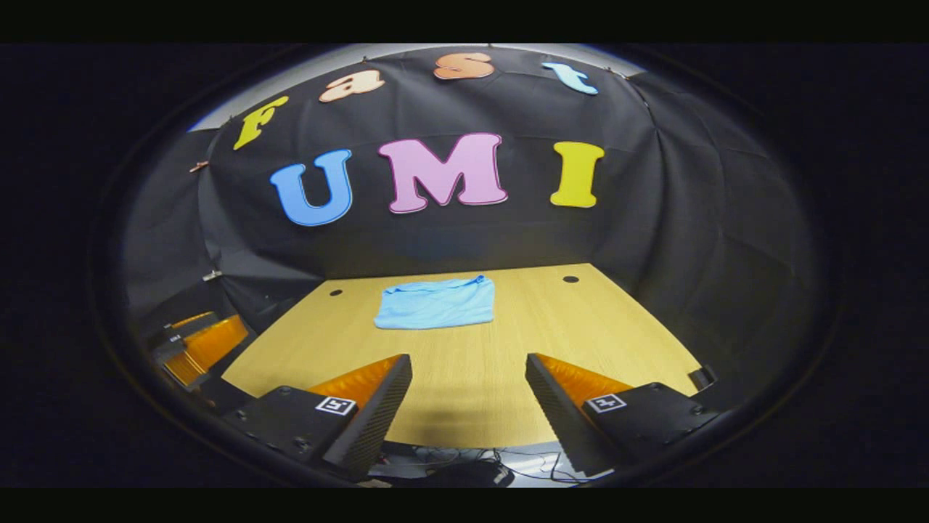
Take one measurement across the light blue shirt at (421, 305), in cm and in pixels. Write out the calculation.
True span ≈ 36.3 cm
Opposite edges: (379, 310), (493, 297)
Span in the image = √((493 − 379)² + (310 − 297)²) = 115 px
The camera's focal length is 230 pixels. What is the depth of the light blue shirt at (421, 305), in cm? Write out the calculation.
Depth = focal length × true span / span in the image = 230 × 36.3 / 115 = 72.6 cm
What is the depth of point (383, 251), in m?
0.78
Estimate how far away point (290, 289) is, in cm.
82.0
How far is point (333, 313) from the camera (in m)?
0.67
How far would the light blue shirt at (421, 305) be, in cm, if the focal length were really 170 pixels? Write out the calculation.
Depth = focal length × true span / span in the image = 170 × 36.3 / 115 = 53.7 cm
